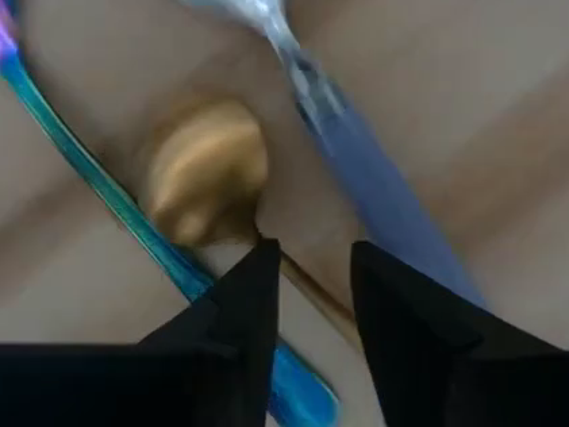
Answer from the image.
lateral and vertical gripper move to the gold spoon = left 2.8cm; up 2.6cm
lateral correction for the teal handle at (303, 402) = left 0.4cm
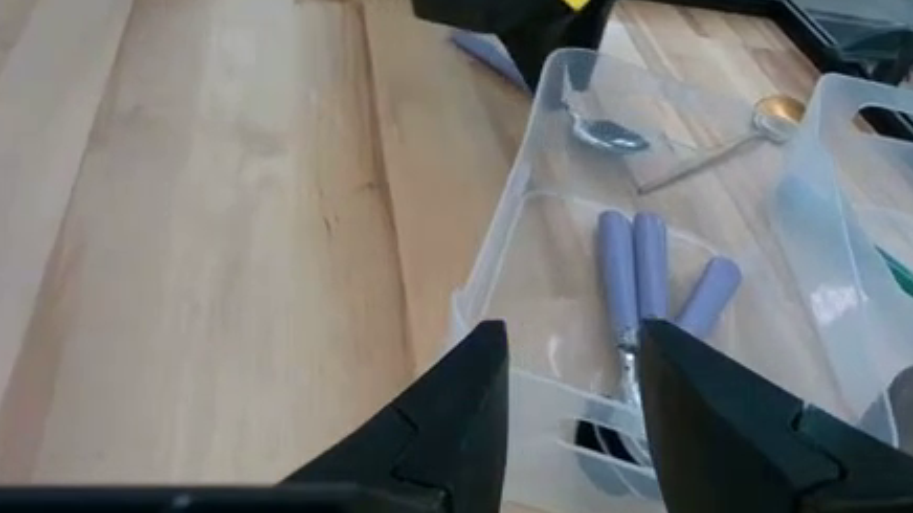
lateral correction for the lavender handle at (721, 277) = right 9.2cm
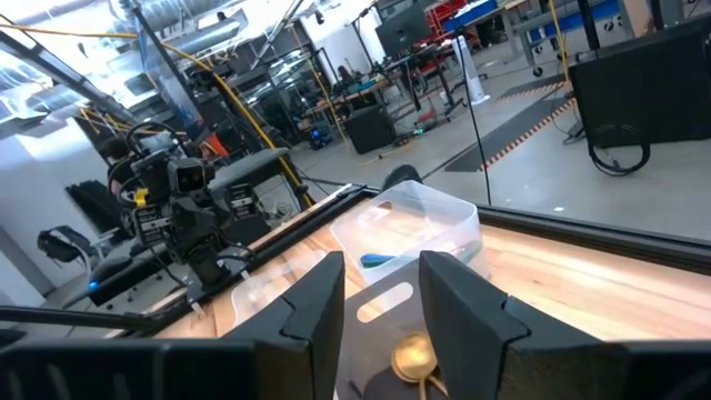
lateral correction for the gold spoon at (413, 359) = right 4.4cm
